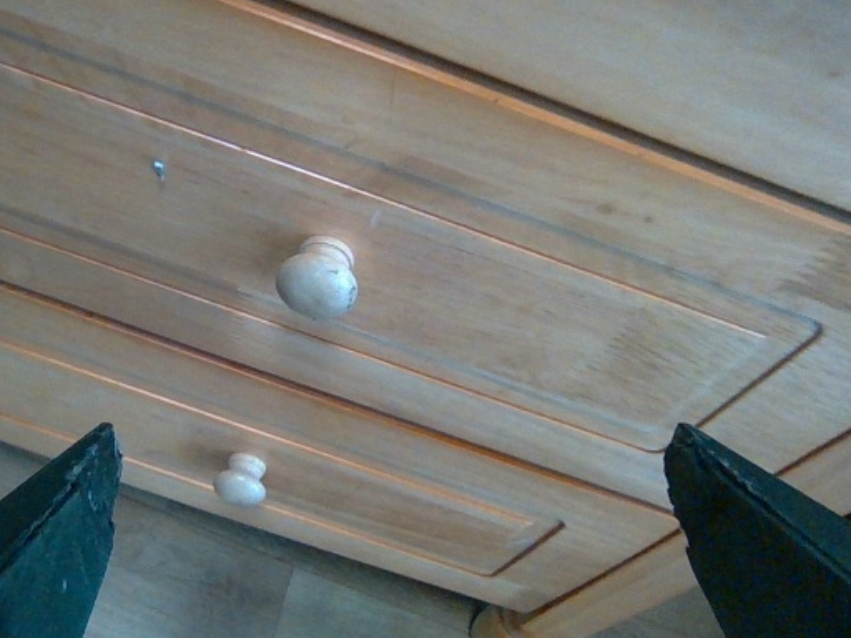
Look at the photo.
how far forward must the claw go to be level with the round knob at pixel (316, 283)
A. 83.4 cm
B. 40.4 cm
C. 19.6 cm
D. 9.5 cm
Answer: D
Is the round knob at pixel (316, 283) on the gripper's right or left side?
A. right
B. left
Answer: B
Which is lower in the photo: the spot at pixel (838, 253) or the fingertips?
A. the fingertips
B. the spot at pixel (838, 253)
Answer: A
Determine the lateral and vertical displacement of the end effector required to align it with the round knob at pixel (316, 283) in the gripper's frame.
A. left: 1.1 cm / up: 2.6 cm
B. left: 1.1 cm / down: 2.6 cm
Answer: B
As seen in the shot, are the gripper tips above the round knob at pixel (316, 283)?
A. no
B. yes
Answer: A
